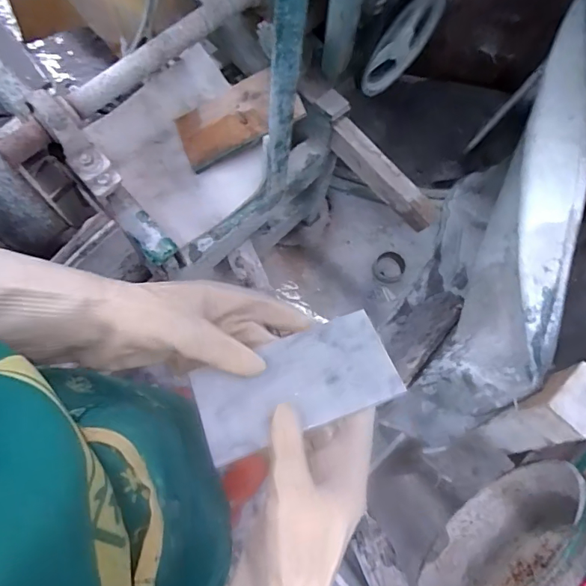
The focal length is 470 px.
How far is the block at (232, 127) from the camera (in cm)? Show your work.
Edges: (185, 152), (296, 94)
Physical span ≈ 24.3 cm
Span in the image = √((296 - 185)² + (152 - 94)²) = 125 px
Depth = focal length × physical span / span in the image = 470 × 24.3 / 125 = 91.4 cm
